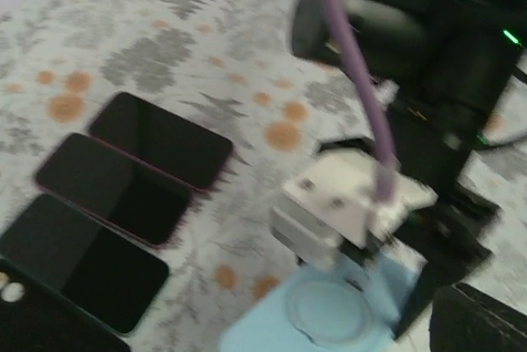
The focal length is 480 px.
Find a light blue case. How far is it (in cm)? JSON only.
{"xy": [344, 318], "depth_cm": 31.0}
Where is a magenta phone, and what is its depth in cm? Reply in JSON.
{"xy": [143, 130], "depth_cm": 50.7}
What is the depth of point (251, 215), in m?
0.46
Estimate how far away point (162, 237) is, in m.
0.43
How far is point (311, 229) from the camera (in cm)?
24.1
